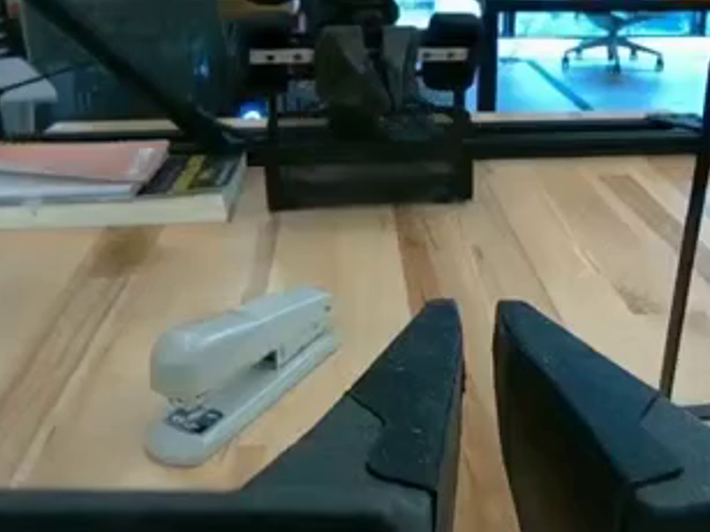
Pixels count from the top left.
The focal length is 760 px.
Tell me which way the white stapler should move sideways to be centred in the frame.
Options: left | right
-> right
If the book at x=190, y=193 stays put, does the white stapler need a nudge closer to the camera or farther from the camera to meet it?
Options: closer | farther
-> farther
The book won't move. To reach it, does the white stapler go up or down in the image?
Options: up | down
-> up
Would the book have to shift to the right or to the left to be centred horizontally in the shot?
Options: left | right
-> right
